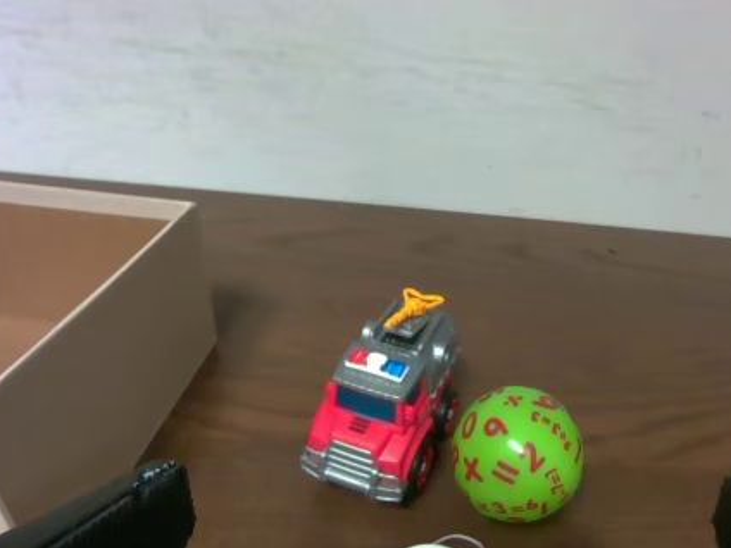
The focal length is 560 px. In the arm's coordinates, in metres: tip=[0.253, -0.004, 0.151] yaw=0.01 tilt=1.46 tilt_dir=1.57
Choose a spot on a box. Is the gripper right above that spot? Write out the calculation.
Box: at (57, 354)
Going straight down, the gripper lands: below the picture
Error right in the picture ≈ -0.154 m
Error up in the picture ≈ 0.116 m
Picture right, in the arm's axes = (cos(yaw), sin(yaw)) = (cos(0.01), sin(0.01)) = (1.000, 0.010)
Picture up, in the arm's axes = (-sin(yaw), cos(yaw)) = (-0.010, 1.000)
Move = error right × picture right + error up × picture up = -0.154 × (1.000, 0.010) + 0.116 × (-0.010, 1.000) = (-0.155, 0.114) m
New position = tip + move = (0.253, -0.004) + (-0.155, 0.114) = (0.098, 0.110) m
Length of the move = √((-0.155)² + 0.114²) = 0.192 m
Lined up (within 0.02 m)? 0.192 ≥ 0.02, so no
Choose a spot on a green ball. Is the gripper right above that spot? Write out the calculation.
Green ball: at (516, 436)
Going straight down, the gripper lands: below the picture
Error right in the picture ≈ 0.035 m
Error up in the picture ≈ 0.124 m
Picture right, in the arm's axes = (cos(yaw), sin(yaw)) = (cos(0.01), sin(0.01)) = (1.000, 0.010)
Picture up, in the arm's axes = (-sin(yaw), cos(yaw)) = (-0.010, 1.000)
Move = error right × picture right + error up × picture up = 0.035 × (1.000, 0.010) + 0.124 × (-0.010, 1.000) = (0.034, 0.124) m
New position = tip + move = (0.253, -0.004) + (0.034, 0.124) = (0.287, 0.120) m
Length of the move = √(0.034² + 0.124²) = 0.129 m
Lined up (within 0.02 m)? 0.129 ≥ 0.02, so no
